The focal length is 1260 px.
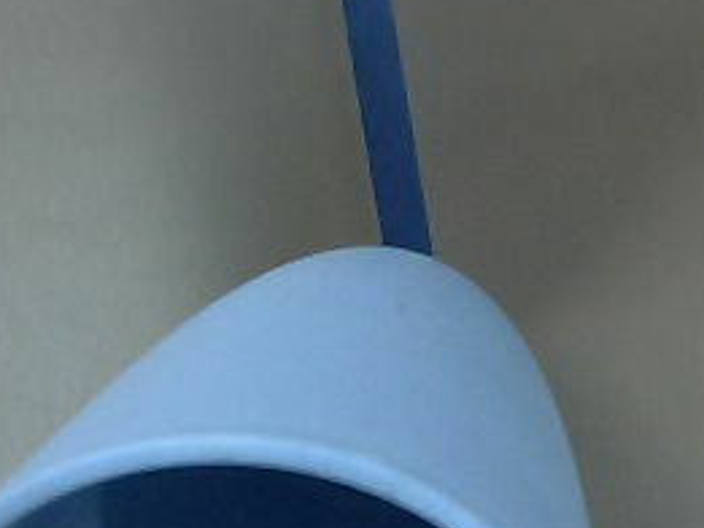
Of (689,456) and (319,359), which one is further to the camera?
(689,456)

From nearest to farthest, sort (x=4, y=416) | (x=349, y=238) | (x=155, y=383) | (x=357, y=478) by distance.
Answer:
(x=357, y=478) < (x=155, y=383) < (x=349, y=238) < (x=4, y=416)

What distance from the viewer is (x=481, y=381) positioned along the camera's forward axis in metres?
0.18

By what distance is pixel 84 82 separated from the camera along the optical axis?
25.6 cm

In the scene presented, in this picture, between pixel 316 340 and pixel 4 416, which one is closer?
pixel 316 340

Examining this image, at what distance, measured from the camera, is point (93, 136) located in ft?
0.85

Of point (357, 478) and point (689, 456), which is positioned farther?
point (689, 456)

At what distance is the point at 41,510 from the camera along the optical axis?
0.595 feet

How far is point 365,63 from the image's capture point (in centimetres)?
24.8

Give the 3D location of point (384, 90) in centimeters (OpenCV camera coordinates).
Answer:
(0.6, -3.4, 24.9)

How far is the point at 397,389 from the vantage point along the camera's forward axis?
15.7 cm

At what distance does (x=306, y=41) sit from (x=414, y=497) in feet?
0.44

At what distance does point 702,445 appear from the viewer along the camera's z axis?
0.26m

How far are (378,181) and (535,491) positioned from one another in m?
0.11

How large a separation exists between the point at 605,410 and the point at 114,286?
0.10 m

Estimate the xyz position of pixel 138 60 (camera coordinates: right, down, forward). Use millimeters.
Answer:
(-42, -40, 253)

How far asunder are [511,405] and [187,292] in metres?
0.11

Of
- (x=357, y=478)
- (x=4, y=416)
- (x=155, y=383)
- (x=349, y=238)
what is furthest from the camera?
(x=4, y=416)

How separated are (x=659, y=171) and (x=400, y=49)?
0.186ft

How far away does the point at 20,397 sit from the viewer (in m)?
0.28

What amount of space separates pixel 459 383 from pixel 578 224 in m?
0.09

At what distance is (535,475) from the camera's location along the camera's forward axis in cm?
15.7

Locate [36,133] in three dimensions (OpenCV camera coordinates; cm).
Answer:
(-6.2, -2.6, 26.1)
